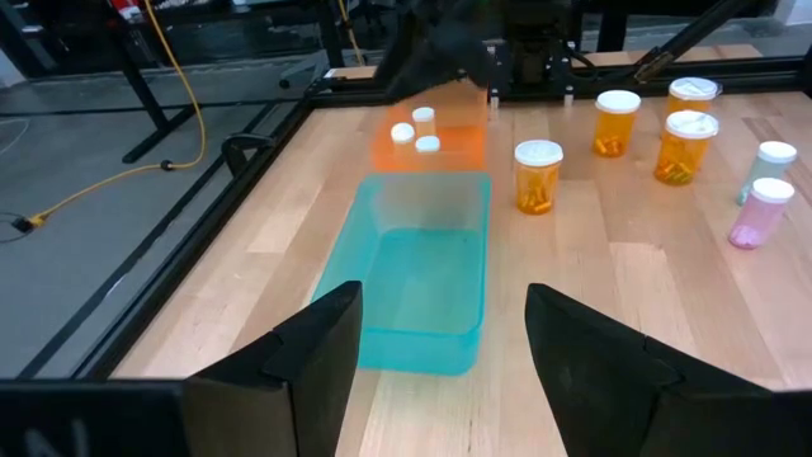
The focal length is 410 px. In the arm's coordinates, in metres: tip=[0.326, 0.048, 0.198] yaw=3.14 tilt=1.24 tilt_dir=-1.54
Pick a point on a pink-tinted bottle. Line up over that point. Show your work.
Pink-tinted bottle: pixel (770, 191)
Where the gripper would land: below the image
Offset right in the image ≈ 0.271 m
Offset up in the image ≈ 0.205 m
Image right, in the arm's axes = (cos(yaw), sin(yaw)) = (cos(3.14), sin(3.14)) = (-1.000, 0.002)
Image up, in the arm's axes = (-sin(yaw), cos(yaw)) = (-0.002, -1.000)
Move = offset right × image right + offset up × image up = 0.271 × (-1.000, 0.002) + 0.205 × (-0.002, -1.000) = (-0.271, -0.204) m
Goal = tip + move = (0.326, 0.048) + (-0.271, -0.204) = (0.055, -0.156) m
Length of the move = √((-0.271)² + (-0.204)²) = 0.339 m
Lined up to begin with (within 0.02 m)? 0.339 ≥ 0.02, so no
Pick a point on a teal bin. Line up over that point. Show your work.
Teal bin: pixel (410, 248)
Where the gripper would land: below the image
Offset right in the image ≈ -0.032 m
Offset up in the image ≈ 0.248 m
Image right, in the arm's axes = (cos(yaw), sin(yaw)) = (cos(3.14), sin(3.14)) = (-1.000, 0.002)
Image up, in the arm's axes = (-sin(yaw), cos(yaw)) = (-0.002, -1.000)
Move = offset right × image right + offset up × image up = -0.032 × (-1.000, 0.002) + 0.248 × (-0.002, -1.000) = (0.032, -0.248) m
Goal = tip + move = (0.326, 0.048) + (0.032, -0.248) = (0.358, -0.200) m
Length of the move = √(0.032² + (-0.248)²) = 0.250 m
Lined up to begin with (within 0.02 m)? 0.250 ≥ 0.02, so no
